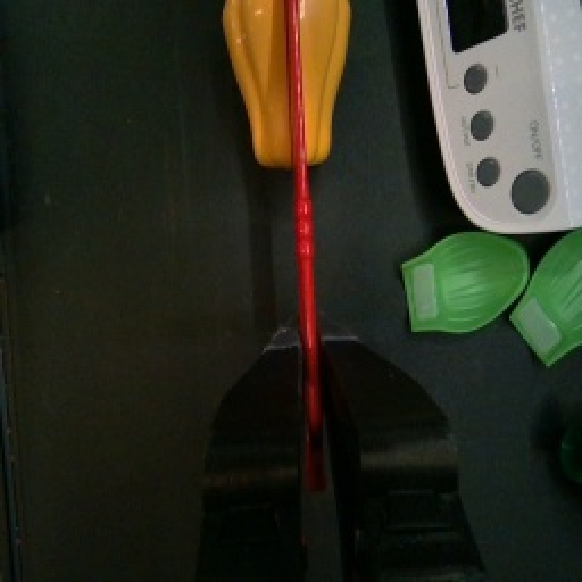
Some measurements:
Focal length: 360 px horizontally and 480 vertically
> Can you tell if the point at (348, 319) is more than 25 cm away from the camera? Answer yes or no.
no
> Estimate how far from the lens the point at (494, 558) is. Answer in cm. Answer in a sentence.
The estimated depth of the point at (494, 558) from the camera is 17.3 cm.
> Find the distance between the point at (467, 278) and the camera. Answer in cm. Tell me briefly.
The point at (467, 278) is at a depth of 16.9 cm.
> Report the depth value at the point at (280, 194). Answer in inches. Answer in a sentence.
From the viewpoint of this photo, the point at (280, 194) is 7.4 in away.
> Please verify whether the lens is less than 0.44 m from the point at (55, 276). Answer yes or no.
yes
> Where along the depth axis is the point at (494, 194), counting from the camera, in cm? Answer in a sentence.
Looking through the camera, the point at (494, 194) is about 15.3 cm away.
